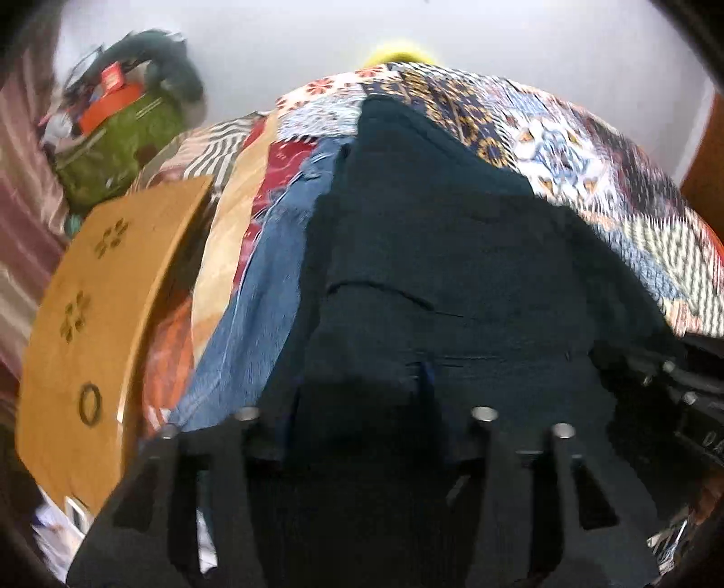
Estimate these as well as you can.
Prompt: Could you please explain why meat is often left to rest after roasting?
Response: Resting lets the juices settle back into the meat, so it stays moist when sliced.

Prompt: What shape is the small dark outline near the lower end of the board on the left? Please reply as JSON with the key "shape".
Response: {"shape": "ring"}

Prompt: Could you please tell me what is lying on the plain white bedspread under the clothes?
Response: The bedspread is actually multicoloured and patterned.

Prompt: i need the depth for the point at (487, 142)
Tell me briefly.
Response: Roughly 27 centimeters from the viewpoint.

Prompt: Is the blue denim garment @ (272, 290) farther from the camera than the point at (183, 135), or is it the other way around? Tell me briefly.
Response: Looks like the point at (183, 135).

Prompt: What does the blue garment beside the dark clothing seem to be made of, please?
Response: Denim fabric

Prompt: Where along the depth axis is the point at (452, 344), counting from the camera? Tell me briefly.
Response: Roughly 12 centimeters.

Prompt: What is the Euclidean distance between the blue denim garment @ (272, 290) and the point at (581, 200)? Tell me briefly.
Response: roughly 33 centimeters

